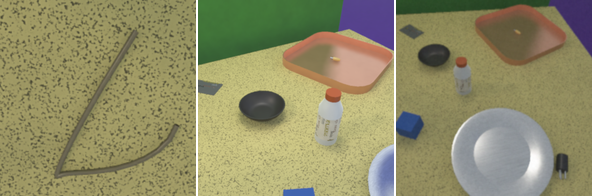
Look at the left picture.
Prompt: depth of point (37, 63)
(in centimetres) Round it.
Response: 28

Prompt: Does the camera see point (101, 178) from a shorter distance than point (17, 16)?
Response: nope

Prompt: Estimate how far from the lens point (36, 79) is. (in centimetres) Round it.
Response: 29

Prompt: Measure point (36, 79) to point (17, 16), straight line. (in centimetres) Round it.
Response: 6

